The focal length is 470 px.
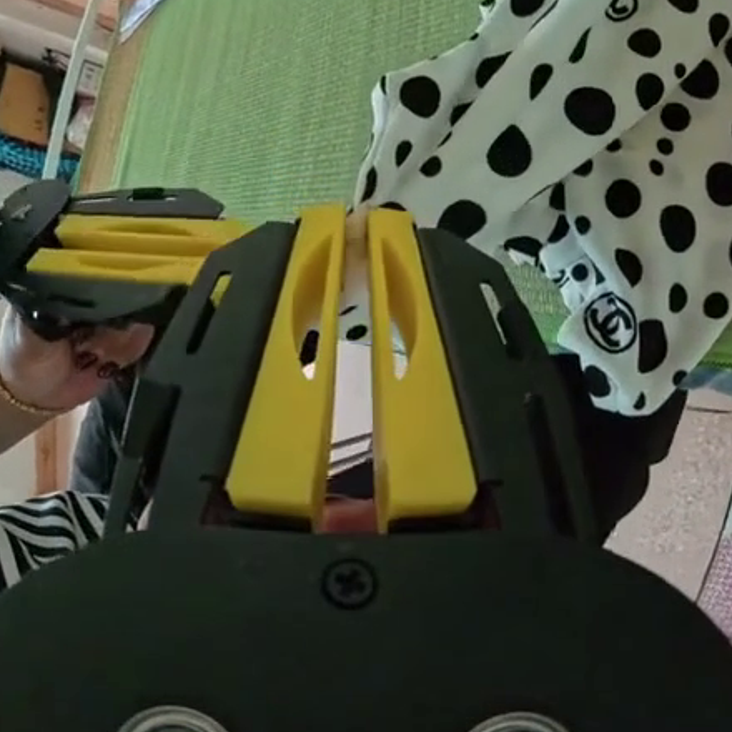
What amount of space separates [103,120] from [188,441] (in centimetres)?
112.1

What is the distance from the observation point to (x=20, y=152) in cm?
192.9

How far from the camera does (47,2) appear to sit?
1342mm

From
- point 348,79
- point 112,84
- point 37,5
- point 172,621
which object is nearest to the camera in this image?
point 172,621

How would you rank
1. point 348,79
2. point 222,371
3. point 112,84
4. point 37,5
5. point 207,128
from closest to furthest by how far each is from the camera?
point 222,371, point 348,79, point 207,128, point 112,84, point 37,5

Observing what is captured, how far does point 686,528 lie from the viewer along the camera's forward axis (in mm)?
682

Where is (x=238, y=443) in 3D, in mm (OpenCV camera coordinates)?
(-19, 12, 71)

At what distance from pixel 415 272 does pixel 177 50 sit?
2.724 feet

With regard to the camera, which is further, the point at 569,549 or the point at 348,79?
the point at 348,79

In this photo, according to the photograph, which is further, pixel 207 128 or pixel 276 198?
pixel 207 128

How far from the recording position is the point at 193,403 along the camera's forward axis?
2.91 inches

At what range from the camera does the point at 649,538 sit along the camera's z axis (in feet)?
2.38

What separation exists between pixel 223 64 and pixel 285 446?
2.192 ft

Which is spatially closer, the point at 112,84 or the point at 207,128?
the point at 207,128

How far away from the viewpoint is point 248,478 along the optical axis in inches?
2.69

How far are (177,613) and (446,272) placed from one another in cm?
7.7

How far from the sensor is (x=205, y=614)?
0.05 m

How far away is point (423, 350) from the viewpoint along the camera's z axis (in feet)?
0.28

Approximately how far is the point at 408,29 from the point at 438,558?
427 mm

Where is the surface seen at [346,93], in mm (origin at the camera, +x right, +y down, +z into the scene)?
(-18, -256, 392)

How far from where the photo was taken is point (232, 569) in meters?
0.05

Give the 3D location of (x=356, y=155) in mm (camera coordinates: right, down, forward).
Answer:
(-8, -186, 386)

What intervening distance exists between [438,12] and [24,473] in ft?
12.52
